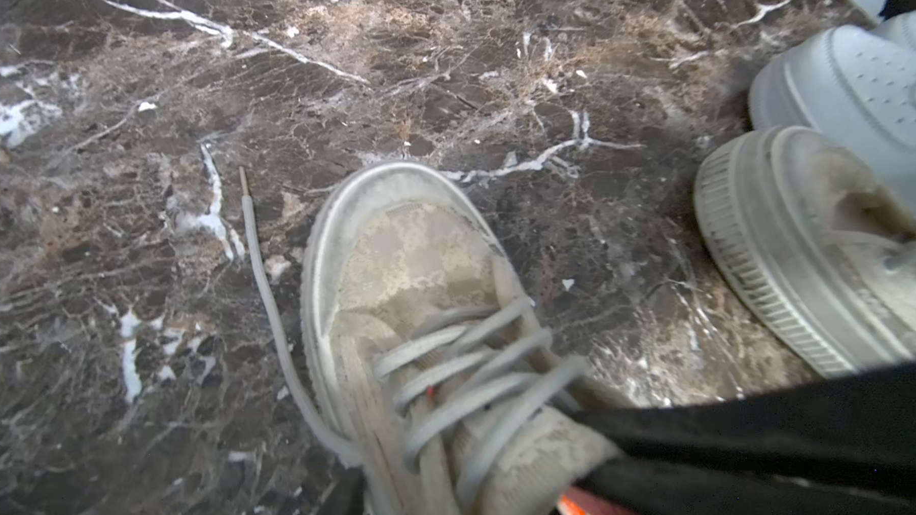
**Does the TCP fall short of the shoe seen at [815, 246] after 30 cm along its heading?**
no

**How far across, left or right, is the shoe seen at [815, 246] from the jaws? Round it. Use a full sentence.**
To line the gripper up with the shoe seen at [815, 246], it needs to move 20 cm right.

**Up or down relative to the camera picture to get the arm pointing at the shoe seen at [815, 246]? Use a full sentence.**
In the wrist camera image, pointing straight at the shoe seen at [815, 246] requires the gripper to move up.

